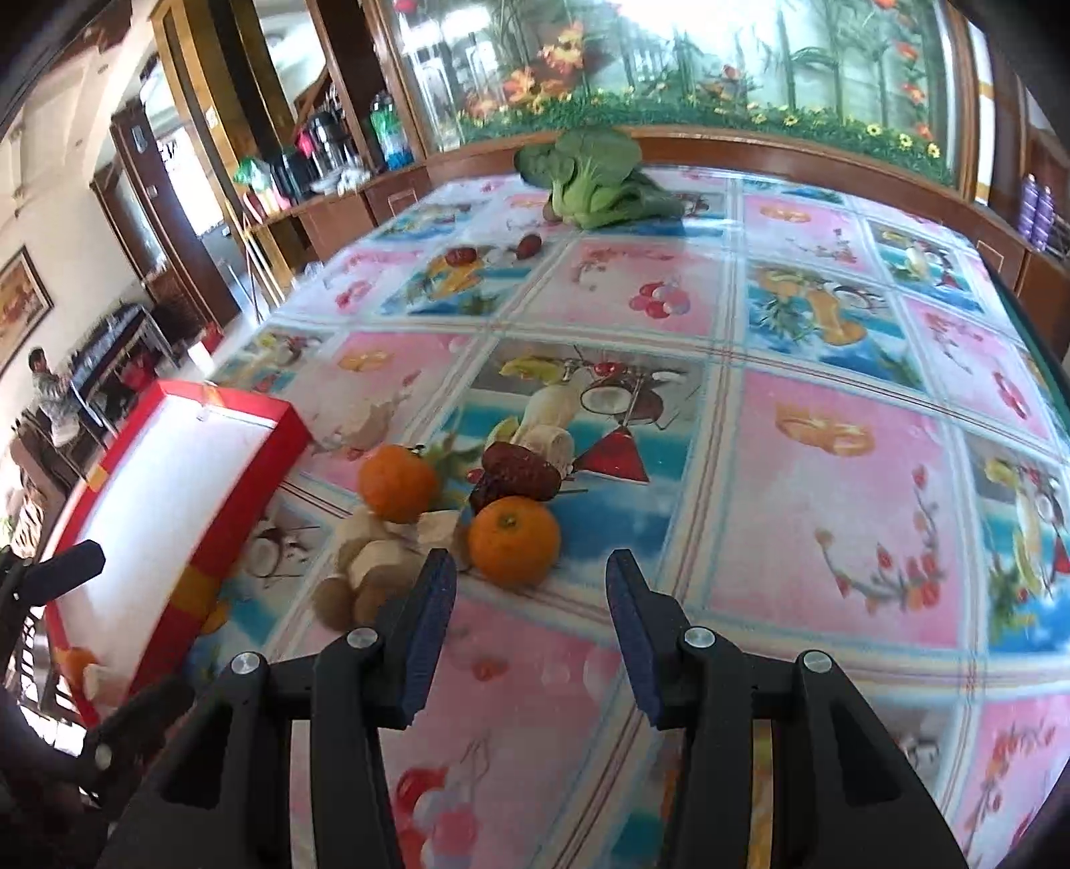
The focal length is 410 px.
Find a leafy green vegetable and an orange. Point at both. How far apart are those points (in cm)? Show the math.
Leafy green vegetable: at (592, 179), depth ≈ 29.9 cm
Orange: at (514, 538), depth ≈ 13.3 cm
Offset across the image ≈ 27.2 cm
Depth offset = 29.9 - 13.3 = 16.6 cm
Straight-line distance = √(offset across the image² + depth offset²) = √(27.2² + 16.6²) = 31.9 cm
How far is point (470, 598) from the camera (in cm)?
14.7
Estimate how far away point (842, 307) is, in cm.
20.9
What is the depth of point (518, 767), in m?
0.104
